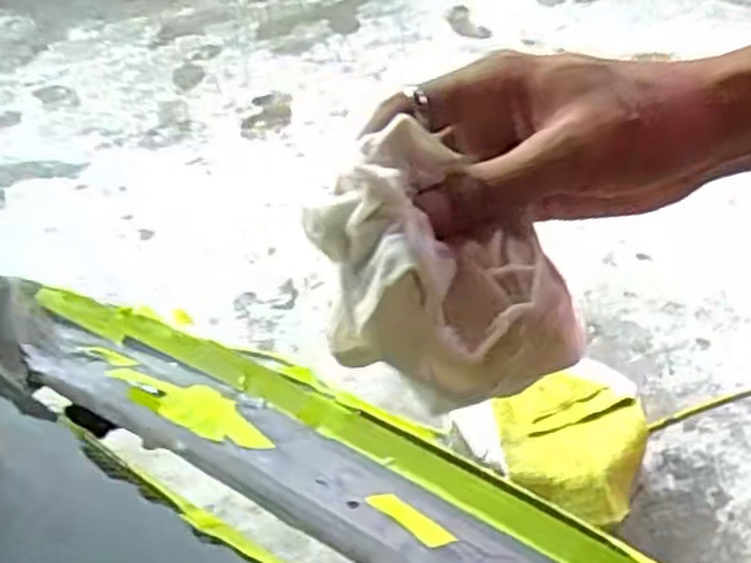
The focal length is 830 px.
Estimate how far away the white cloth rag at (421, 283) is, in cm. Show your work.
Opposite edges: (358, 141), (578, 362)
True span ≈ 11.2 cm
Span in the image = √((578 - 358)² + (362 - 141)²) = 312 px
Distance from the camera = focal length × true span / span in the image = 830 × 11.2 / 312 = 29.8 cm
